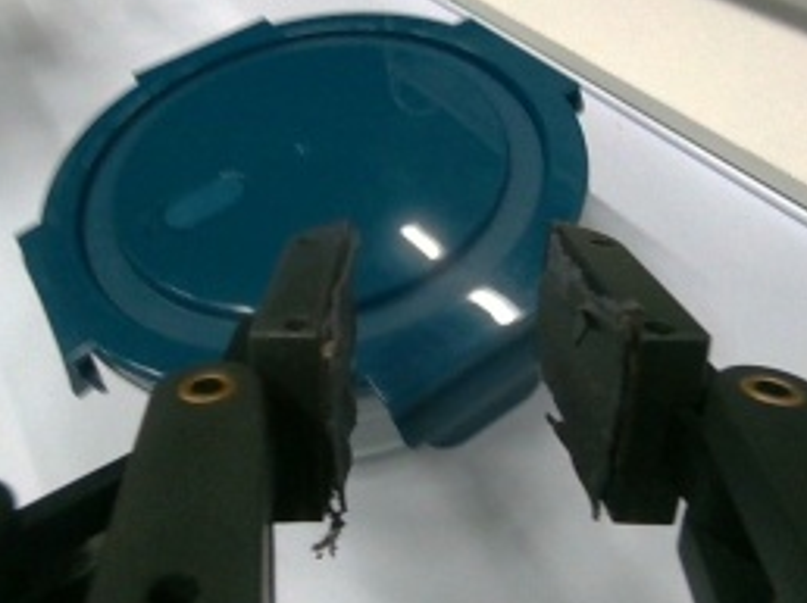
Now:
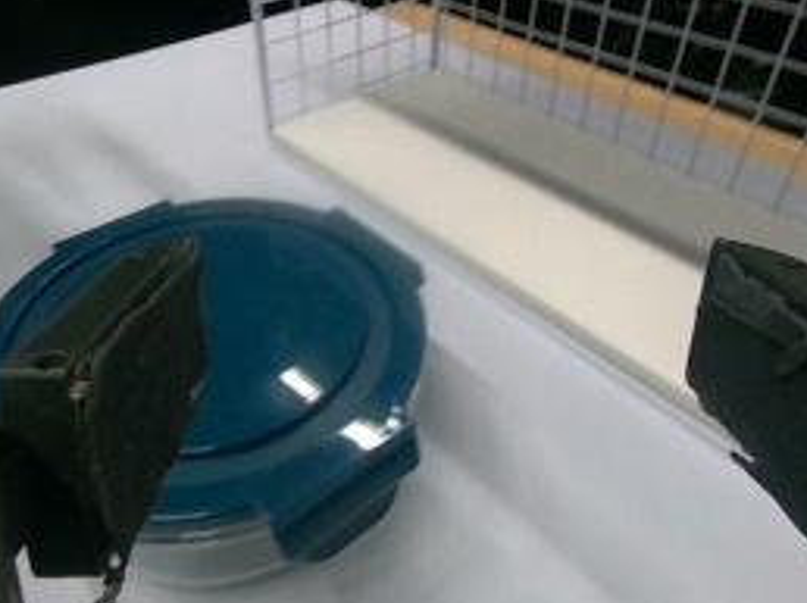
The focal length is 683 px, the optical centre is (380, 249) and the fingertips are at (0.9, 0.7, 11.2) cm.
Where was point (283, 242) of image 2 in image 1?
[402, 66]
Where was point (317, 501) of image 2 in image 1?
[440, 384]
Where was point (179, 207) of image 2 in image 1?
[278, 27]
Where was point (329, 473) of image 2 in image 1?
[459, 348]
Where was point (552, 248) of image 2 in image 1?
[738, 71]
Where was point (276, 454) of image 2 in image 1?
[395, 319]
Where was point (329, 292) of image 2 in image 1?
[462, 128]
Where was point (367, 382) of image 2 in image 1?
[510, 233]
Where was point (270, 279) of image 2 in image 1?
[386, 106]
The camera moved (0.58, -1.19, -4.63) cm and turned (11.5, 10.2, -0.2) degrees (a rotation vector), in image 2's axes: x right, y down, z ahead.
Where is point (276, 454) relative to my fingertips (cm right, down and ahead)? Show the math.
Same point in image 1: (395, 319)
Lens distortion: small, but the parallax is too slight for a reliable depth
Depth by eye ≈ 18.5 cm
Right of the camera = (x - centre x) · depth / focal length = (276 - 380) · 18.5 / 683 = -2.8 cm
Down from the camera = (y - centre y) · depth / focal length = (454 - 249) · 18.5 / 683 = 5.6 cm
Offset = (right, down, depth) - fingertips = (-2.8, 5.6, 18.5) - (0.9, 0.7, 11.2) = (-3.7, 4.9, 7.3) cm
If I closed now, would that point be between the fingertips? no
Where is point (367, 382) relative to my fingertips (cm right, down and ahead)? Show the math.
Same point in image 1: (510, 233)
Lens distortion: small
With the camera's turn undone = (510, 233) rotated by (-11.5, -10.2, 0.2) degrees = (387, 371)
Shift in x = 387 - 367 = 20 px
Pixels from centre = 387 - 380 = 7 px
Depth = (focal length · move right - pixels from centre · move ahead) / shift = (683 · 0.58 - 7 · (-4.63)) / 20 = (396.14 - (-32.41)) / 20 = 428.55 / 20 = 21.4 cm
Right of the camera = (x - centre x) · depth / focal length = (367 - 380) · 21.4 / 683 = -0.4 cm
Down from the camera = (y - centre y) · depth / focal length = (382 - 249) · 21.4 / 683 = 4.2 cm
Offset = (right, down, depth) - fingertips = (-0.4, 4.2, 21.4) - (0.9, 0.7, 11.2) = (-1.3, 3.5, 10.2) cm
If I closed now, would that point be between the fingertips? no
